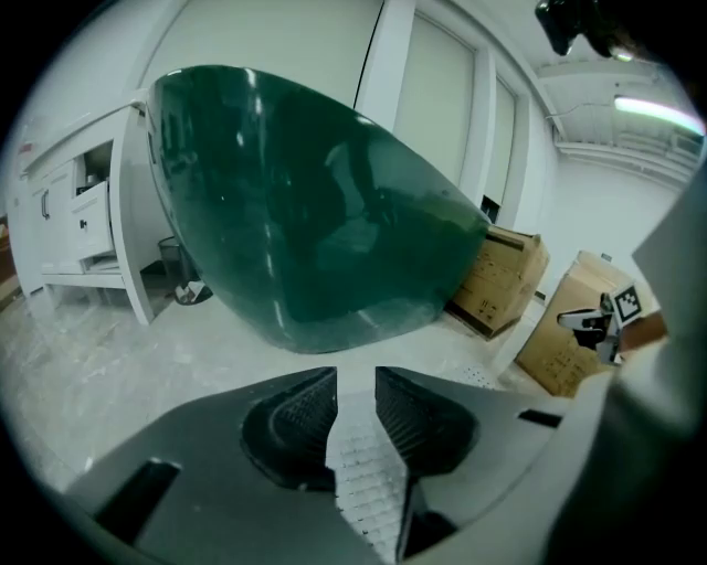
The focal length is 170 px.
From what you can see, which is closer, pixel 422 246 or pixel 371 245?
pixel 371 245

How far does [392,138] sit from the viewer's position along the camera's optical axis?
0.204 m

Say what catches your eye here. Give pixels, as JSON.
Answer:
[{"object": "mat", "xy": [365, 475]}]

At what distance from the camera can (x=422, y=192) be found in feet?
0.930

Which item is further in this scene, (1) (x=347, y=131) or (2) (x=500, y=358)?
(2) (x=500, y=358)

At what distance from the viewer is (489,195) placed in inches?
52.45

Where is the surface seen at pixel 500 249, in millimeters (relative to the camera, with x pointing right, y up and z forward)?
(667, 153, 610)

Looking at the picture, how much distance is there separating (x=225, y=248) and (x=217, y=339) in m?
0.419

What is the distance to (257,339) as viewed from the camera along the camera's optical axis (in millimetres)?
504

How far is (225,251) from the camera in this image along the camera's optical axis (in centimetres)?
22.8

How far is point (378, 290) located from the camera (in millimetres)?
394

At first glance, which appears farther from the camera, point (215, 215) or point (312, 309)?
point (312, 309)

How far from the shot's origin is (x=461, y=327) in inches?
30.85

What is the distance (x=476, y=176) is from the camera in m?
1.016

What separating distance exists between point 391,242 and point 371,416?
40.9cm

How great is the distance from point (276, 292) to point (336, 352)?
0.332 m

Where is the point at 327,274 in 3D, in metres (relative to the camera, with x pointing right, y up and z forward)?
(-0.049, 0.016, 0.298)

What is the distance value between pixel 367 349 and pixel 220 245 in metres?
0.519
